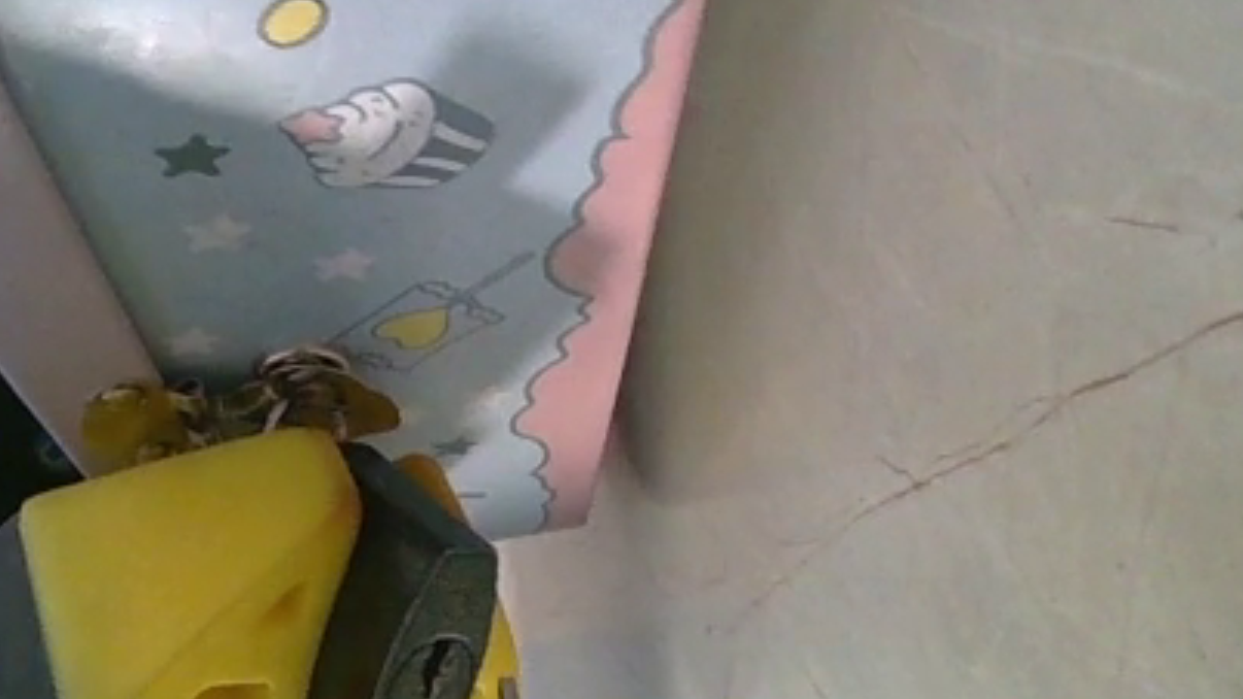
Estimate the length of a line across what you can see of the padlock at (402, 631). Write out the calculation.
Real size: about 1.8 cm
Edge pixels: (328, 620), (487, 644)
Size in pixels = sqrt((487 - 328)^2 + (644 - 620)^2) = 161 px
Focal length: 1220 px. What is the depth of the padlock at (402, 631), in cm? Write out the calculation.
Distance from the camera = focal length * real size / size in pixels = 1220 * 1.8 / 161 = 13.6 cm
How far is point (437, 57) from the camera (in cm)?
10.7
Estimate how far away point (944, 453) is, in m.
0.122
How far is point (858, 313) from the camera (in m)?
0.135
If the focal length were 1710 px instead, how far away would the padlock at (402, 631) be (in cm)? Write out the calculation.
Distance from the camera = focal length * real size / size in pixels = 1710 * 1.8 / 161 = 19.1 cm
